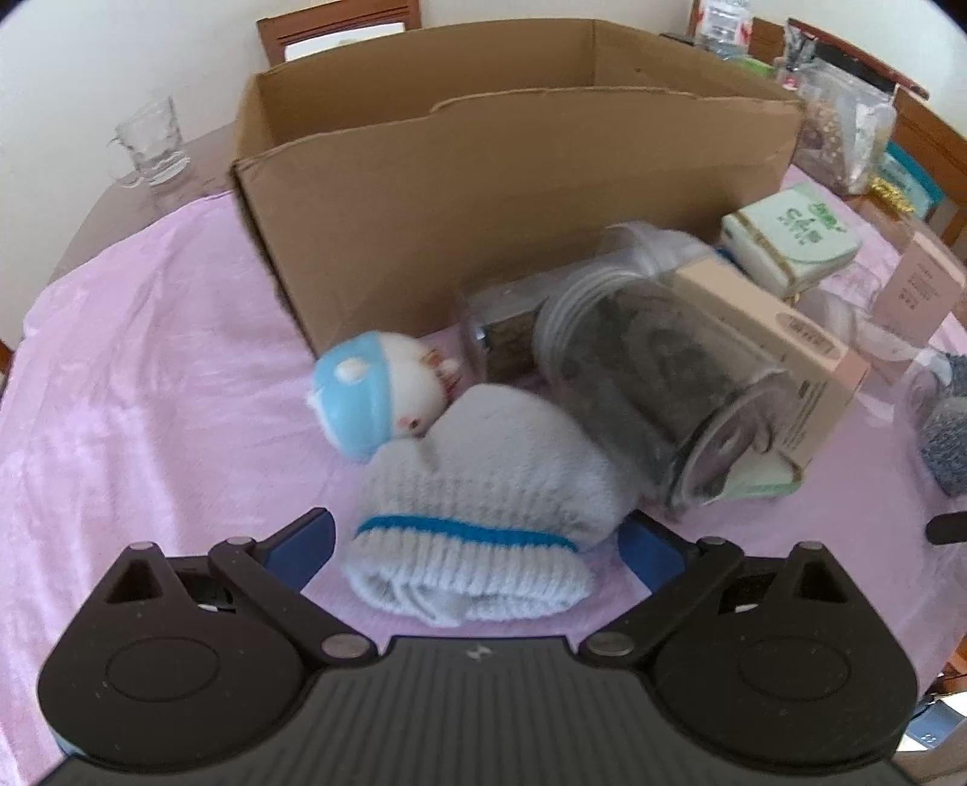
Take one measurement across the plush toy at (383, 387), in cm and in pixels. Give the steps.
Real size ≈ 5.0 cm
Edges: (317, 418), (447, 358)
Apparent size = √((447 - 317)² + (418 - 358)²) = 143 px
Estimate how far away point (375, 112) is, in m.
0.283
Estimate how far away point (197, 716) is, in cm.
3.8
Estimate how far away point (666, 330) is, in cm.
11.8
